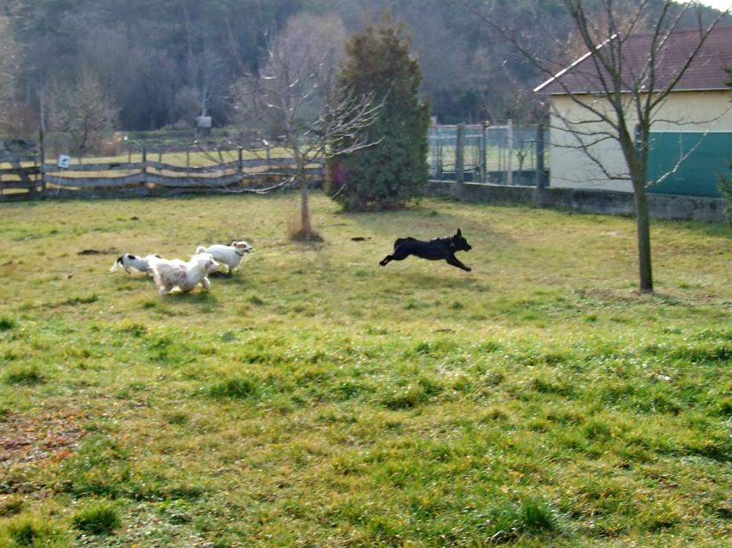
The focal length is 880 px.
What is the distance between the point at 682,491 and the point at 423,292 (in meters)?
8.16

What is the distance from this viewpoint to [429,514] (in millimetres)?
4461

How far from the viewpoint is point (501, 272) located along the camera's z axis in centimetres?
1456

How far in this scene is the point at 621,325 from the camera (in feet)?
33.6

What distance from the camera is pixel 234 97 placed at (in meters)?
52.7

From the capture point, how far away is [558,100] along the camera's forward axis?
27808mm

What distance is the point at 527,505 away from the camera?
4354 mm

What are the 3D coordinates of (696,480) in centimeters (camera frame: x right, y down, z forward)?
(186, 116, 493)

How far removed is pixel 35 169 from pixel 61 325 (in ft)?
73.6

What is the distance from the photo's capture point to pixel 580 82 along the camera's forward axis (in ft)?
87.8

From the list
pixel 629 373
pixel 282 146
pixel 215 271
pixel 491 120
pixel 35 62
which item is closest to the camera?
pixel 629 373

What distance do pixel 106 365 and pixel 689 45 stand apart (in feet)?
76.7

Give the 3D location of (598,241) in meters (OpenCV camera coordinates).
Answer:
(4.76, -0.66, 18.05)

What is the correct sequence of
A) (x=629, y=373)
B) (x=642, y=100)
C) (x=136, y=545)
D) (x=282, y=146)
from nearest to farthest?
(x=136, y=545), (x=629, y=373), (x=282, y=146), (x=642, y=100)

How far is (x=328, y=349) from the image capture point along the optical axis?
7.55m

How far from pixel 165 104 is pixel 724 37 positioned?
4554 cm

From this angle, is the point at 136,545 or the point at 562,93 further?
the point at 562,93

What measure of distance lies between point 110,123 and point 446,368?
43.3 meters

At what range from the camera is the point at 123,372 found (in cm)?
682

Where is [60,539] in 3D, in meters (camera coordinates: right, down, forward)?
(-1.42, 1.24, 4.05)

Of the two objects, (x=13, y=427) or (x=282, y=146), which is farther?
(x=282, y=146)

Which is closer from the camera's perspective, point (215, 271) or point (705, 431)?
point (705, 431)

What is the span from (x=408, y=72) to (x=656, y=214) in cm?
800
